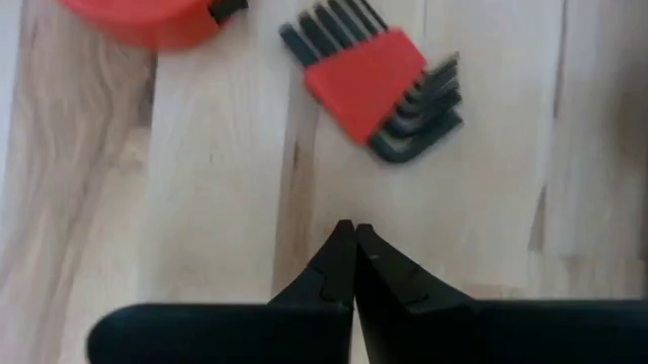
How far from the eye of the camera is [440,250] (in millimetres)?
111

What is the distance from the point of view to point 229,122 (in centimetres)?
10.8

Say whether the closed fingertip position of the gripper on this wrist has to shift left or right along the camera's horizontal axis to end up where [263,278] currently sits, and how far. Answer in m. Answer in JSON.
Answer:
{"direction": "left", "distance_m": 0.031}

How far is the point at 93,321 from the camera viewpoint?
4.09 inches

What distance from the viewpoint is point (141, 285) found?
0.345 feet

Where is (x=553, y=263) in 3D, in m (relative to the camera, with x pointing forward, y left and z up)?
(0.114, -0.079, -0.027)

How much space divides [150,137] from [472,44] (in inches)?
4.46

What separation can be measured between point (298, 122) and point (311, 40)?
27 millimetres

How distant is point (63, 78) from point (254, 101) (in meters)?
0.062

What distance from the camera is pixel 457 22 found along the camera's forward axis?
113 mm

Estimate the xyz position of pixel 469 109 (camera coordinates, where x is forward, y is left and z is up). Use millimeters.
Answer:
(113, -49, 26)

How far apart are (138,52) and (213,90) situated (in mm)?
27

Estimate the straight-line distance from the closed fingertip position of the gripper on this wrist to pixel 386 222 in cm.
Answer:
1.2

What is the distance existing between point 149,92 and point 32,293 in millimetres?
74

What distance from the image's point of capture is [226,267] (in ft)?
0.350

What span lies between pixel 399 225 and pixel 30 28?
13.5cm

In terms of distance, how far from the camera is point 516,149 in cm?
11.4

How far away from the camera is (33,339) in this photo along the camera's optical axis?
0.337 ft

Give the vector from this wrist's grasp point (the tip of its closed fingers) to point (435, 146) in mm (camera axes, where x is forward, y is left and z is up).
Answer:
(2, -27, 32)

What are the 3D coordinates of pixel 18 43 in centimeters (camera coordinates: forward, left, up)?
(10.4, 9.8, 4.5)

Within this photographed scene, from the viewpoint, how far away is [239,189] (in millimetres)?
107
